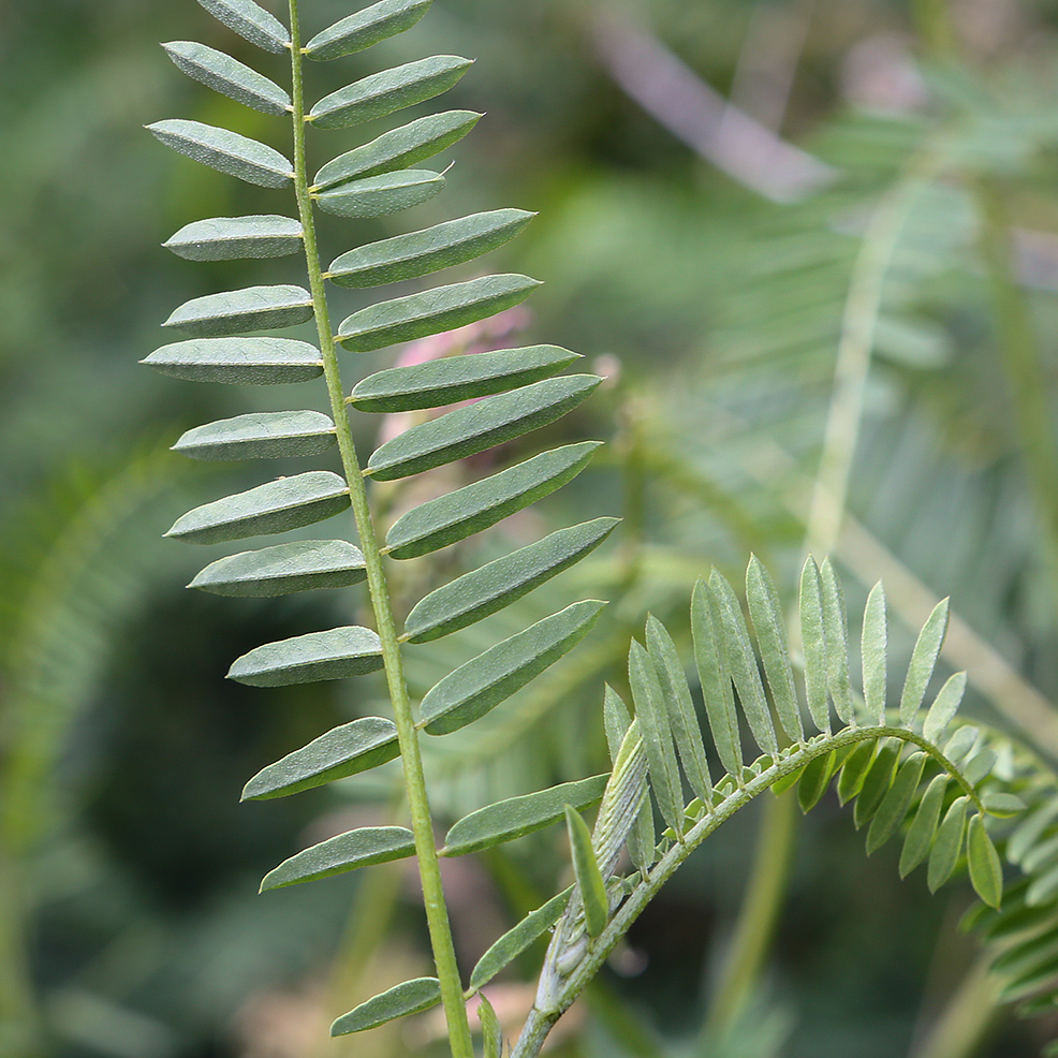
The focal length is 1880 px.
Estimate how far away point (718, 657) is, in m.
0.184
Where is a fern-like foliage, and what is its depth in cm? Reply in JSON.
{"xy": [325, 436], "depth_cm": 18.5}
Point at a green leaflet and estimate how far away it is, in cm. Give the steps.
Location: (478, 425)
Endpoints: (364, 470), (601, 380)
Size in the image = sqrt((601 - 364)^2 + (470 - 380)^2) = 254 px
True size: about 2.5 cm
Distance from the camera = focal length * true size / size in the image = 1880 * 2.5 / 254 = 18.5 cm
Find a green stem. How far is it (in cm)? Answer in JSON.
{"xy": [387, 631], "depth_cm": 18.2}
